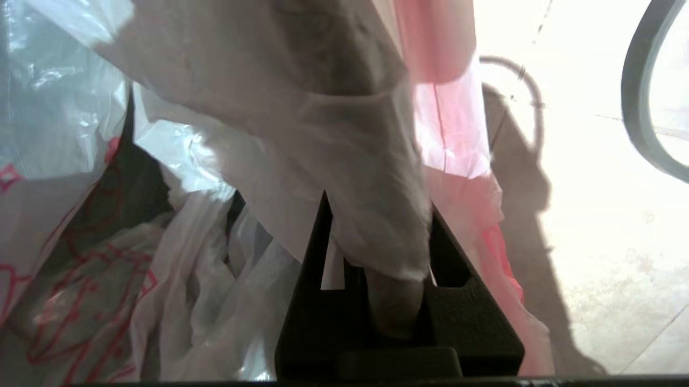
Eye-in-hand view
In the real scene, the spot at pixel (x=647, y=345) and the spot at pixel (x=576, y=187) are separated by 27.1 cm, point to point.
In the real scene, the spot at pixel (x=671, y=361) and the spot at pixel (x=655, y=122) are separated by 33.2 cm, point to point.
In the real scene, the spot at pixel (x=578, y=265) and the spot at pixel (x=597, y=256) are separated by 2.3 cm, point to point.
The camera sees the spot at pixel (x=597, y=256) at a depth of 40.9 cm.
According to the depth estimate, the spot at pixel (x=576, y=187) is 36.9 cm from the camera.
